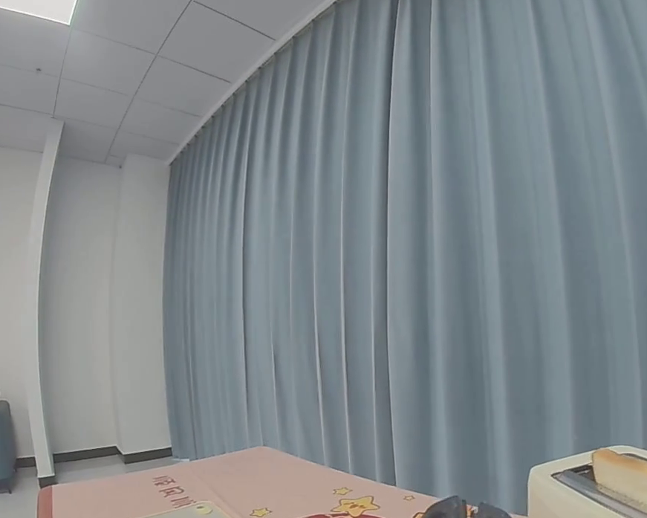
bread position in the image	column 631, row 479
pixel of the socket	not found
